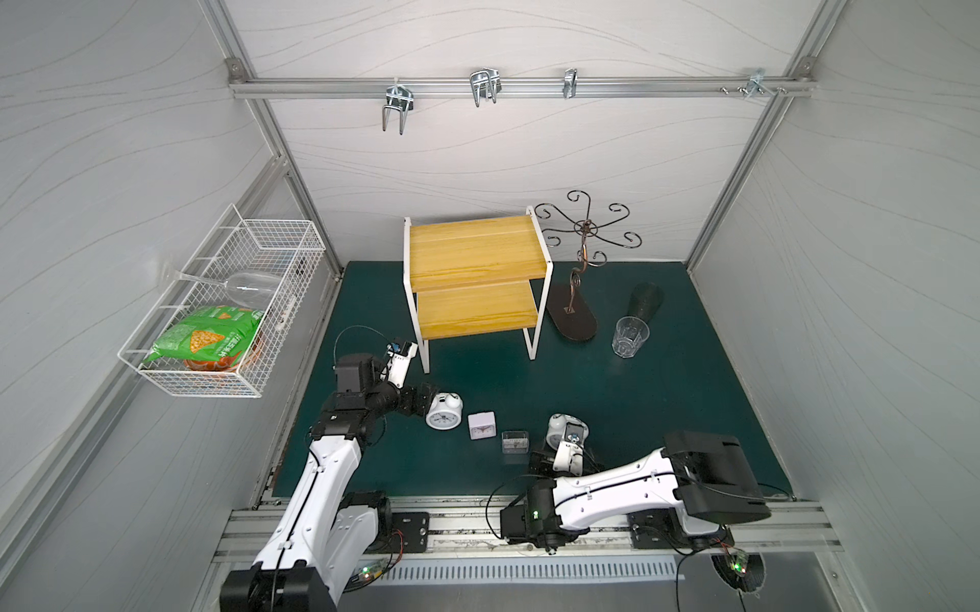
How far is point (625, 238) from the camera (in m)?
0.849
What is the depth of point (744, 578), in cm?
72.8
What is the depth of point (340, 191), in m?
1.048
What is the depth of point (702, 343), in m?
1.059
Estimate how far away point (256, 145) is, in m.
0.883
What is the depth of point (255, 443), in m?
0.843
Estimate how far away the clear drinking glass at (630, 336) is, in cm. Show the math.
Physical span ~ 11.3 cm
Opposite edges: (626, 357), (635, 316)
Span in the image = sqrt((635 - 626)**2 + (357 - 316)**2) = 42 px
Focal length ~ 370 px
Distance from the camera = focal length * physical span / span in the image = 370 * 11.3 / 42 = 99.5 cm
